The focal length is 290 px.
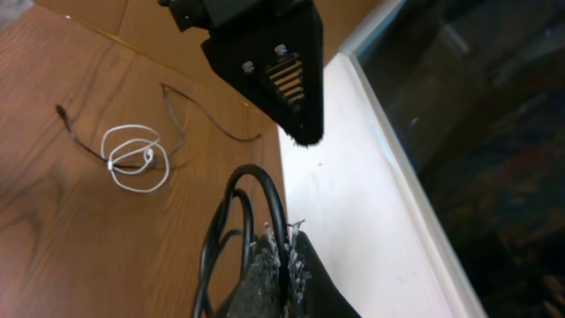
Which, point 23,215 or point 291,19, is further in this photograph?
point 23,215

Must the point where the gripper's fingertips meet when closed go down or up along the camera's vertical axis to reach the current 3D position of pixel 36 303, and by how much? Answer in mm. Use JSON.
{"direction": "down", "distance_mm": 186}

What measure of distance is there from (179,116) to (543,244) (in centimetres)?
243.4

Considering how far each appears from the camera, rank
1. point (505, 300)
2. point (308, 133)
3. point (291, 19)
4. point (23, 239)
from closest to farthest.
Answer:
1. point (291, 19)
2. point (308, 133)
3. point (23, 239)
4. point (505, 300)

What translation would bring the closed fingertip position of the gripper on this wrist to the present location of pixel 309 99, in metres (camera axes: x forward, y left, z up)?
(0.082, -0.018, 0.071)

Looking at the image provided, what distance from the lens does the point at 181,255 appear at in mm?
602

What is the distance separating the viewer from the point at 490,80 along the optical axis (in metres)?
1.102

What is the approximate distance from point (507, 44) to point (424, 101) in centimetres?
34.2

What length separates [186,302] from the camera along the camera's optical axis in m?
0.554

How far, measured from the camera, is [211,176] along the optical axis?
30.81 inches

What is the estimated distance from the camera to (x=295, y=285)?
63mm

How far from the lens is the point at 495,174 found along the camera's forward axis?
157.3 centimetres

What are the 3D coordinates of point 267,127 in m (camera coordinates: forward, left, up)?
(1.090, 0.045, 0.113)

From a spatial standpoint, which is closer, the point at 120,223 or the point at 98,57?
the point at 120,223

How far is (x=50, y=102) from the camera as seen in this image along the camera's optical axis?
0.633 m

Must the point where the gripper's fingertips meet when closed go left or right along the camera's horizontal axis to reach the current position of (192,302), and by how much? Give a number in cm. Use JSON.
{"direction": "left", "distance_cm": 17.2}

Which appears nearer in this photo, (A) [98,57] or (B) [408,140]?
(A) [98,57]

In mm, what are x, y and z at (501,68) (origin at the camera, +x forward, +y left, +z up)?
(1065, -834, 334)

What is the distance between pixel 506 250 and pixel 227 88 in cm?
231.0

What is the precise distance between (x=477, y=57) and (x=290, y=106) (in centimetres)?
114.7

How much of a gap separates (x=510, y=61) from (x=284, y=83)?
125.4cm

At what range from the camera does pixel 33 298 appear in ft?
1.415

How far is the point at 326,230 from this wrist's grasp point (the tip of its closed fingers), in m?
0.640

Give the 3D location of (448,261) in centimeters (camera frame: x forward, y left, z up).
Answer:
(48.0, -28.6, -17.6)

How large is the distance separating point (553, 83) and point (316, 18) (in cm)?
146.8

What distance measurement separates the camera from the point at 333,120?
0.846 metres

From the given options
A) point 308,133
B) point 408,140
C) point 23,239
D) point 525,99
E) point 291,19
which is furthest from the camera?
point 525,99
